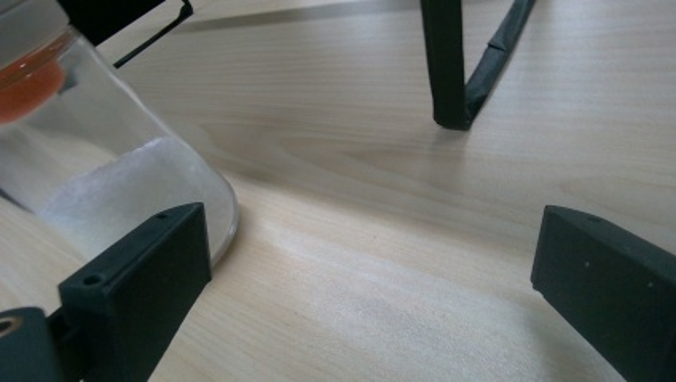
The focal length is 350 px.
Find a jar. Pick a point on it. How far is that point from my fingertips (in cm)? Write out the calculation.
Where the fingertips would meet: at (364, 211), depth ≈ 11.2 cm
Jar: at (99, 167), depth ≈ 11.1 cm
Ahead = object depth − fingertip depth = 11.1 − 11.2 = -0.1 cm
Right of the fingertips ≈ -8.5 cm
Down from the fingertips ≈ -1.4 cm
Straight-line distance = √(ahead² + right² + down²) = √((-0.1)² + (-8.5)² + (-1.4)²) = 8.6 cm
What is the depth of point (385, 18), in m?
0.28
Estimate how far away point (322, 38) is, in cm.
29.4
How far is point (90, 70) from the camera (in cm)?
10.8
